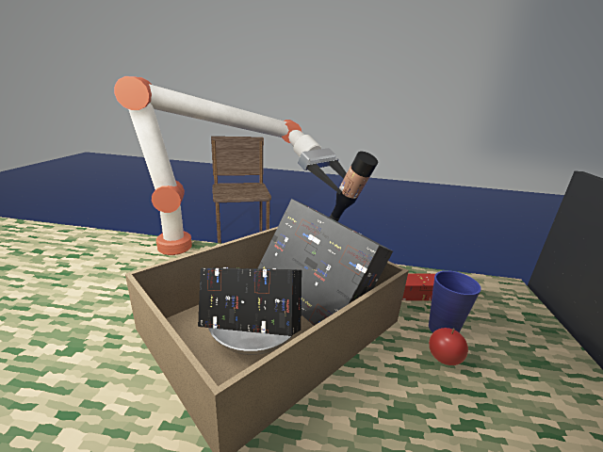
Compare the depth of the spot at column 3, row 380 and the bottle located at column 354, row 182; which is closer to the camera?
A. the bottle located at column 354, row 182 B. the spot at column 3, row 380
B
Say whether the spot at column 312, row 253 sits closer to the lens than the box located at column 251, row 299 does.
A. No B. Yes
A
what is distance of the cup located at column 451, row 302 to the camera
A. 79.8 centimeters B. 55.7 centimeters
B
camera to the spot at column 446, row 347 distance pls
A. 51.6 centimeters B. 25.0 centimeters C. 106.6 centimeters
A
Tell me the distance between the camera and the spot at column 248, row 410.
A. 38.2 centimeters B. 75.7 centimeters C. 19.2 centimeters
A
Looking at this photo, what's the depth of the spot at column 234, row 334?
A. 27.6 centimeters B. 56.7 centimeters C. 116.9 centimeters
B
